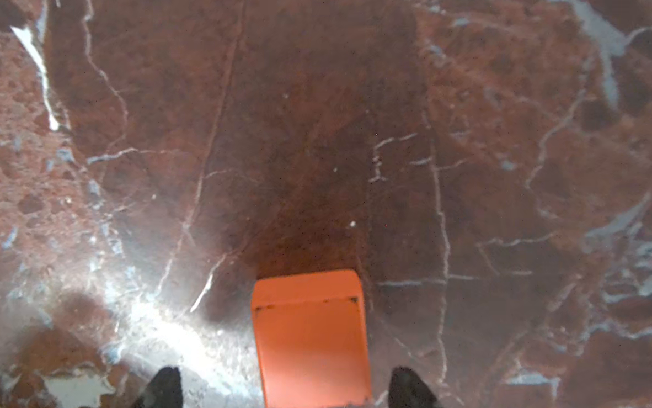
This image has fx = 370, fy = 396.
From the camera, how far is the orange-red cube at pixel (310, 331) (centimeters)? 10.0 cm.
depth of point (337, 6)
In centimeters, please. 9.5 cm.
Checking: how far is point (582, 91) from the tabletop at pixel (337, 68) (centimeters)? 6.6 cm.
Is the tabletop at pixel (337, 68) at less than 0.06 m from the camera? No.
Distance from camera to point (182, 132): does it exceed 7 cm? Yes.
